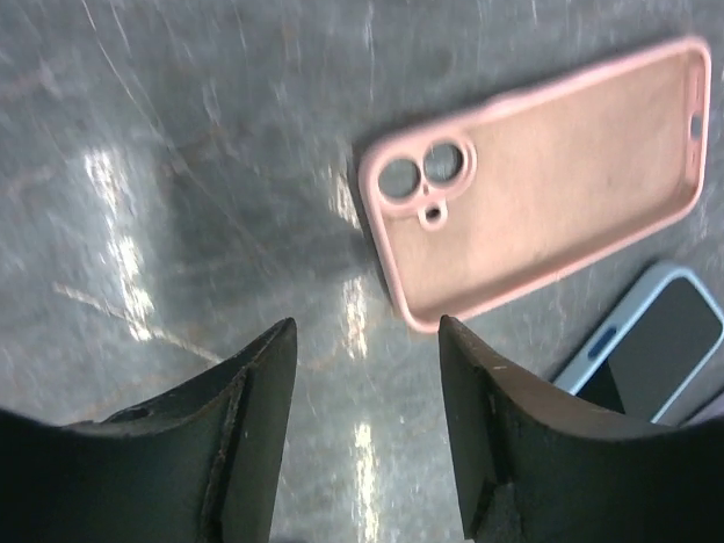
For this image, determine the depth of point (504, 197). In cm, please. Just the number.
17.8
Does the gap between the lens and point (470, 384) exceed 20 cm? Yes or no?
no
In terms of distance to the camera, which is greater: point (400, 457) or point (79, 390)?
point (400, 457)
Which of the two, point (663, 103) or point (449, 357), is further from the camera?
point (663, 103)
Quick one: depth of point (254, 330)? In cm, please. Just the number.
16.8
Give an estimate of the distance between point (504, 197) and point (663, 103). In cm, please. Just the number.
8.2
